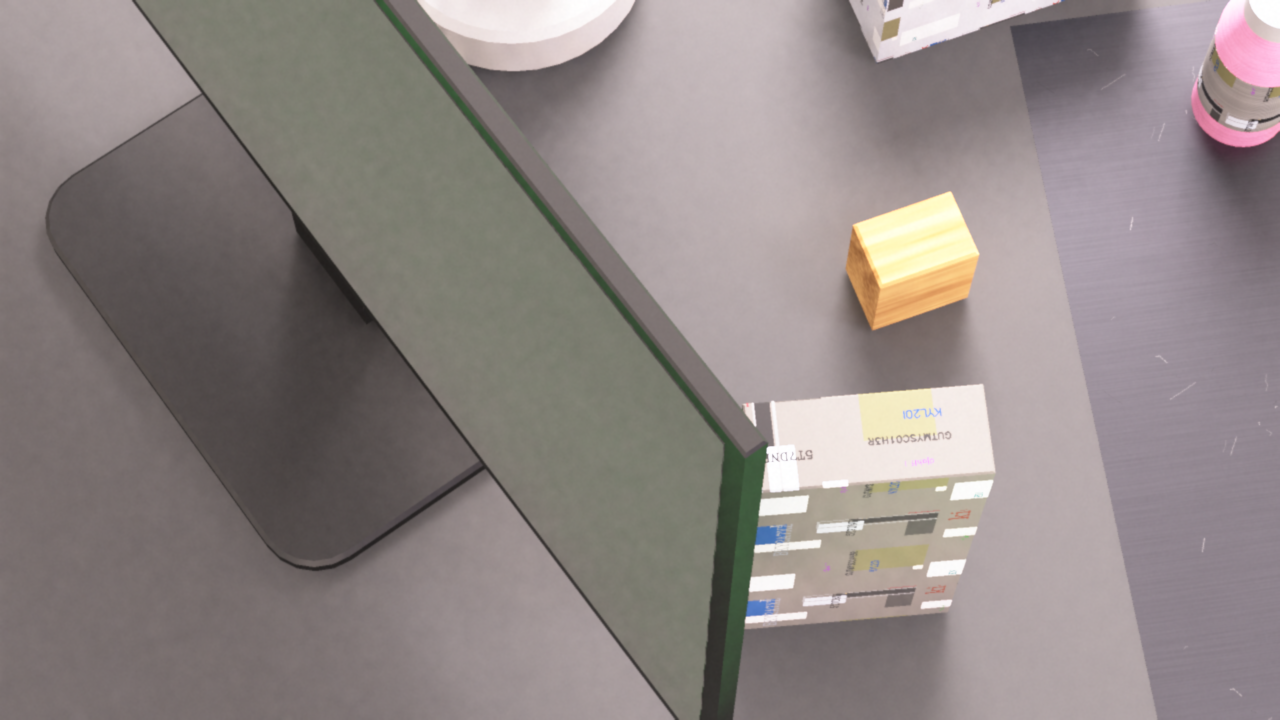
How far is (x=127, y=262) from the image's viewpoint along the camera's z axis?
1322 mm

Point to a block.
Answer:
[911, 260]

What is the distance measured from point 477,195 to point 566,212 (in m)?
0.074

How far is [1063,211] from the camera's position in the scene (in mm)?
1343

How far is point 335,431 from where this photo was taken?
1.293 meters

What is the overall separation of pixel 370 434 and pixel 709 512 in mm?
413

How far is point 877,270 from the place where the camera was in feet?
4.195

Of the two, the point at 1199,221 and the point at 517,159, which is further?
the point at 1199,221

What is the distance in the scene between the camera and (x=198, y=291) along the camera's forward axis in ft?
4.321

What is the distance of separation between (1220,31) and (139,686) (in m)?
0.539

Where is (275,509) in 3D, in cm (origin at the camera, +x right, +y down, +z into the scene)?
(-15.5, 6.4, 128.0)

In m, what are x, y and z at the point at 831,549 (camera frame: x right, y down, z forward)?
(0.075, 0.074, 1.178)

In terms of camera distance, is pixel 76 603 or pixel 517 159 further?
pixel 76 603

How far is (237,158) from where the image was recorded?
4.398 feet

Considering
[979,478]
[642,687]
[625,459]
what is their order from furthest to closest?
[642,687] > [979,478] > [625,459]

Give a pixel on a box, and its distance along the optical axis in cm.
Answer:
(867, 504), 113.0 cm

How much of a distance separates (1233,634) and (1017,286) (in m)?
0.180

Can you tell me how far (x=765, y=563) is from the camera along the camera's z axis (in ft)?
3.896

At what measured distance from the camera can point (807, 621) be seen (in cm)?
126.9
